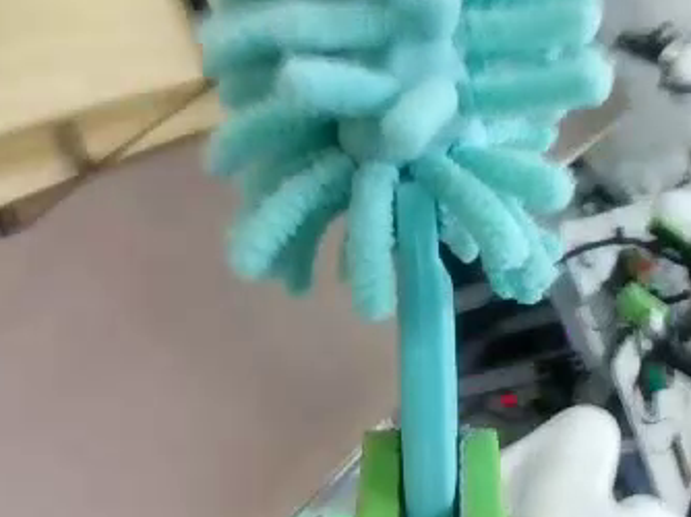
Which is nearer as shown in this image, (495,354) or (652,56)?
(652,56)

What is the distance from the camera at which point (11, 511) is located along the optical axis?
0.600 meters

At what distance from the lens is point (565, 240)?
6.559 ft

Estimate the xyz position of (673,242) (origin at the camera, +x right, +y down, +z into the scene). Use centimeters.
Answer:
(28.2, -1.5, 60.6)

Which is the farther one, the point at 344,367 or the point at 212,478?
the point at 344,367

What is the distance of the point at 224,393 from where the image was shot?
823 mm

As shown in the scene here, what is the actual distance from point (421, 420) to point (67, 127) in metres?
0.524

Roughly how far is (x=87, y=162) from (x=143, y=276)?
0.743 feet

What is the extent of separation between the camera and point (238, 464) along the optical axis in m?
0.808

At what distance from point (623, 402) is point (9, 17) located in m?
1.965

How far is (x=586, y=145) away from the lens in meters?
2.258

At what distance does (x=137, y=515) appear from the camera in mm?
695

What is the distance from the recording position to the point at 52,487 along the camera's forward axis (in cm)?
63.9

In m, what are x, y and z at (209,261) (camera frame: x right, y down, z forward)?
(-0.158, 0.003, 0.864)

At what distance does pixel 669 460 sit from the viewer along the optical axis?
2059mm

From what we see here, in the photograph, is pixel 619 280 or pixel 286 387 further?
pixel 619 280

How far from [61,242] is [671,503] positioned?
193.3cm
